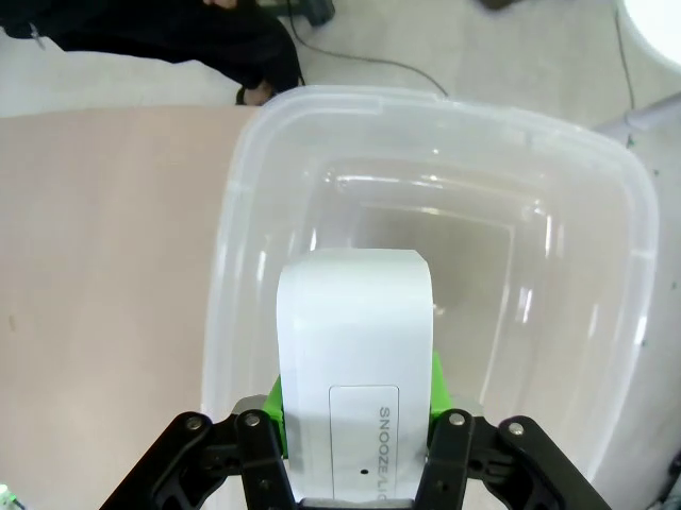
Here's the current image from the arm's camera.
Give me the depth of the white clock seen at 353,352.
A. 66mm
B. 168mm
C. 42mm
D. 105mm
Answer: D
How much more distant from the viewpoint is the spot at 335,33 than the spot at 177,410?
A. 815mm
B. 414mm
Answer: A
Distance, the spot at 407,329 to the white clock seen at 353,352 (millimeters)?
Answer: 16mm
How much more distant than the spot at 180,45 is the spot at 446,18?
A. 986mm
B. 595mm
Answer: B
